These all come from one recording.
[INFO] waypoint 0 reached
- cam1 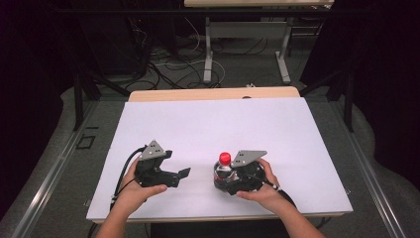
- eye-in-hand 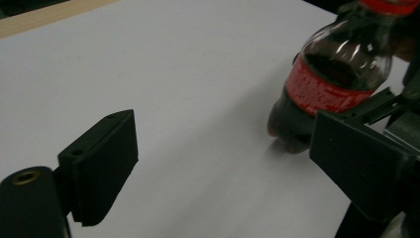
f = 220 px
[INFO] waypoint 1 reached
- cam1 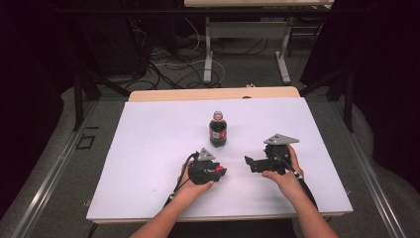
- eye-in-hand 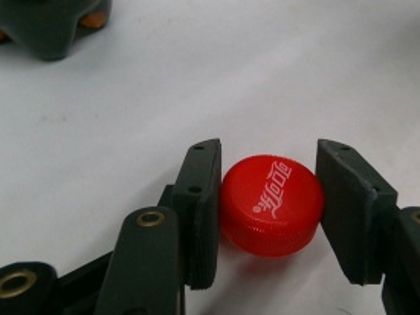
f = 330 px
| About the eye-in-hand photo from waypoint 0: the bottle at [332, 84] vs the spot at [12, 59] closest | The bottle at [332, 84]. |
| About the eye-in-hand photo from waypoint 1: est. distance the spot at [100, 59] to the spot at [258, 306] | 113 millimeters. |
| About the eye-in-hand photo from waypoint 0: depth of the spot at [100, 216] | 72 millimeters. |
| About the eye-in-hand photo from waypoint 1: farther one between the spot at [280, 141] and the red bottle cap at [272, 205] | The spot at [280, 141]. |
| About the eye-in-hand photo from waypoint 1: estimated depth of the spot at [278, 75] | 148 millimeters. |
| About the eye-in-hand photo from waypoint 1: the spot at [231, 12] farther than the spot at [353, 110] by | 26 millimeters. |
